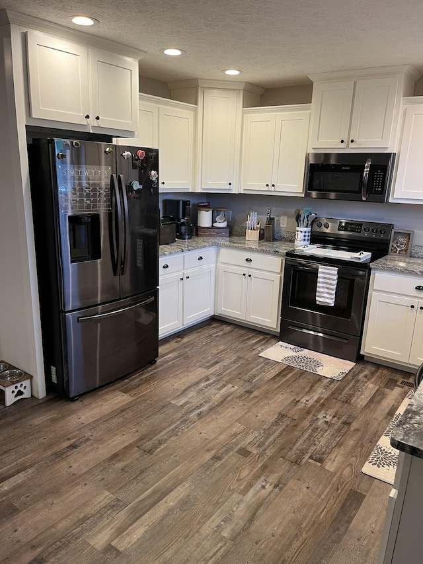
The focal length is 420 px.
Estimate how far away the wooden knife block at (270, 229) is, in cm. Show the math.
Edges: (270, 217), (269, 241)
True size ≈ 25.6 cm
Size in the image = √((270 − 269)² + (241 − 217)²) = 24 px
Distance = focal length × true size ÷ size in the image = 420 × 25.6 ÷ 24 = 448.0 cm
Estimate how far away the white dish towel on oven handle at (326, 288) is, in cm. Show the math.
Edges: (328, 266), (324, 306)
True size ≈ 34.8 cm
Size in the image = √((328 − 324)² + (306 − 266)²) = 40 px
Distance = focal length × true size ÷ size in the image = 420 × 34.8 ÷ 40 = 365.4 cm
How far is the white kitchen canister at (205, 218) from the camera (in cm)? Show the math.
Edges: (204, 209), (204, 227)
True size ≈ 20.1 cm
Size in the image = 227 − 209 = 18 px
Distance = focal length × true size ÷ size in the image = 420 × 20.1 ÷ 18 = 469.0 cm
